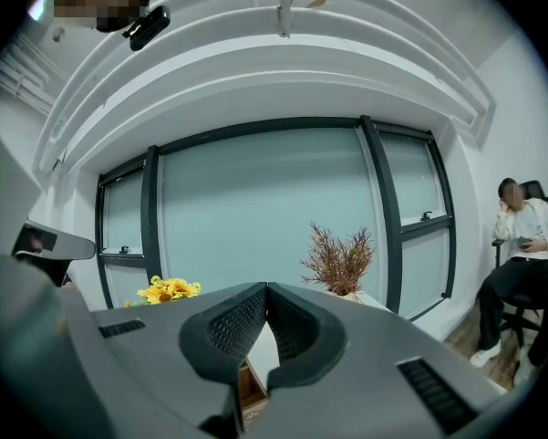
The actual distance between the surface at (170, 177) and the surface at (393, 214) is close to 63 inches.
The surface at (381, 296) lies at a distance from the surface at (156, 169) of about 76 inches.
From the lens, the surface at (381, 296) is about 31 inches away.
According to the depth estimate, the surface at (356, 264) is 13 inches from the camera.
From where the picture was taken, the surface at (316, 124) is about 33 inches away.
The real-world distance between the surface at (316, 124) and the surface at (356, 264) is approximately 37 inches.
